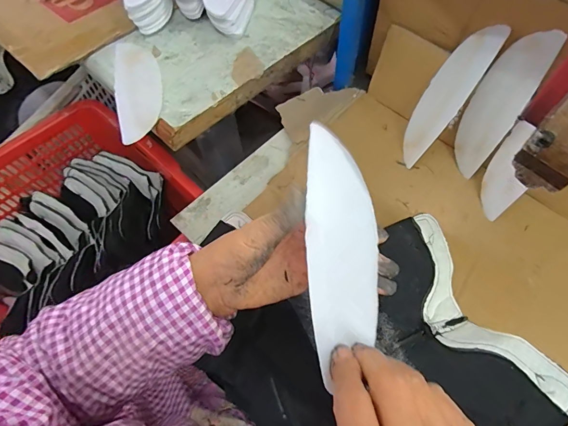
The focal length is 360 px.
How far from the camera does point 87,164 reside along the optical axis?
76.0 cm

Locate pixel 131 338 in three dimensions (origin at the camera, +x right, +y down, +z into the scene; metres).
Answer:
(-0.119, 0.099, 0.292)

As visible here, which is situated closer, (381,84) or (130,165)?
(381,84)

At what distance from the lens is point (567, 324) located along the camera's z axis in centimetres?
44.4

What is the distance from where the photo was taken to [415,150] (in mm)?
545

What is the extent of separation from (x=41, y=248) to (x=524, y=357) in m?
0.817

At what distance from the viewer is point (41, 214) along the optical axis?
722mm

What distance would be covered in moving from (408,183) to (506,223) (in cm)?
15.4

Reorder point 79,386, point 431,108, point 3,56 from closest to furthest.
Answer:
1. point 79,386
2. point 431,108
3. point 3,56

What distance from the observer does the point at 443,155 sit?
1.858 feet

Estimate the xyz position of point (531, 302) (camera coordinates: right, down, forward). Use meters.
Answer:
(0.337, 0.121, 0.457)

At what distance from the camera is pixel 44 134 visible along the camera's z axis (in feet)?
2.519

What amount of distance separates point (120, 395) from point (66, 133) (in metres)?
0.663

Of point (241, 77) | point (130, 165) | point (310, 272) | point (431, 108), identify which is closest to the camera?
point (310, 272)

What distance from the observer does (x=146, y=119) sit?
0.557 metres

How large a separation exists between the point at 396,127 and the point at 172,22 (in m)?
0.451

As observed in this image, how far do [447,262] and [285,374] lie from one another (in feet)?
0.742

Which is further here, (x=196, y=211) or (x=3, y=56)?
(x=3, y=56)

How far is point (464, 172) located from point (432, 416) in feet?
1.518

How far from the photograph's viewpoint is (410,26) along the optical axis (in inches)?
20.55

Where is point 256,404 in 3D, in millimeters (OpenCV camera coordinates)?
(-28, 204, 384)

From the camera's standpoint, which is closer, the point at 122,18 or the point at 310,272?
the point at 310,272

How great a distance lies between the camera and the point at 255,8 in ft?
2.223
